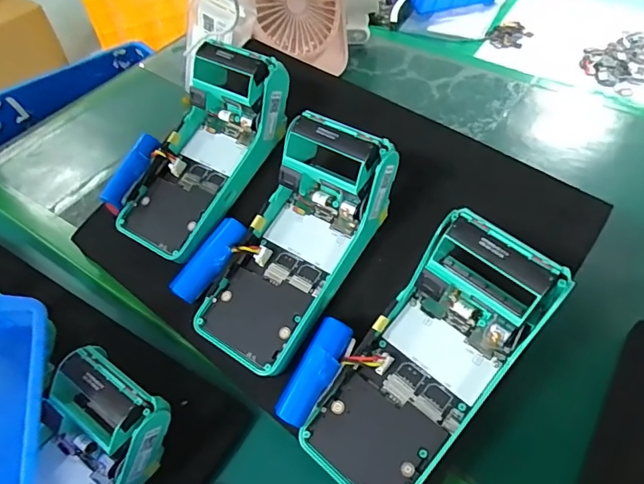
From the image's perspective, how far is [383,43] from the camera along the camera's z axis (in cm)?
64.6

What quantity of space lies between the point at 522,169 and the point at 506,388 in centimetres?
15.1

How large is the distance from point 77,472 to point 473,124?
18.67 inches

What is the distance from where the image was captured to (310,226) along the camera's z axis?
35.5 centimetres

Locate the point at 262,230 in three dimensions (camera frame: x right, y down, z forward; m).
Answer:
(-0.044, -0.009, 0.359)

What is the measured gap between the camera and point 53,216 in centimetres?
44.6

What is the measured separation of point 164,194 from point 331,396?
0.695 feet

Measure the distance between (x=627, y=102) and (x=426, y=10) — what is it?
0.295m

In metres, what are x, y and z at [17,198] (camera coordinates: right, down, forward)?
(-0.289, -0.042, 0.463)

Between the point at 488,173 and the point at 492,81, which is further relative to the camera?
the point at 492,81

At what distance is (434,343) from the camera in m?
0.306

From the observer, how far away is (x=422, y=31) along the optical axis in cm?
68.2

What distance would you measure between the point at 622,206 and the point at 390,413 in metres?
0.367

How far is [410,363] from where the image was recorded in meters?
0.304

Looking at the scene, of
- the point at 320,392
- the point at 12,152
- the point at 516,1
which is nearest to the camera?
the point at 320,392

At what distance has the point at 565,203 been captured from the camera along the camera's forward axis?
0.335 m

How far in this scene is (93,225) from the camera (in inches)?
15.99

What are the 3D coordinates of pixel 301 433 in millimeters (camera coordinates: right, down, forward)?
(-12, 115, 293)

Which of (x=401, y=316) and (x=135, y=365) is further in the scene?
(x=135, y=365)

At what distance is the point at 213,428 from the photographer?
0.345 metres

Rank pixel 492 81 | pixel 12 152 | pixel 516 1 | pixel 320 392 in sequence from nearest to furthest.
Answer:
pixel 320 392, pixel 12 152, pixel 492 81, pixel 516 1

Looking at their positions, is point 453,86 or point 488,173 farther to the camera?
point 453,86

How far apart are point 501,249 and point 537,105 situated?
1.147 ft
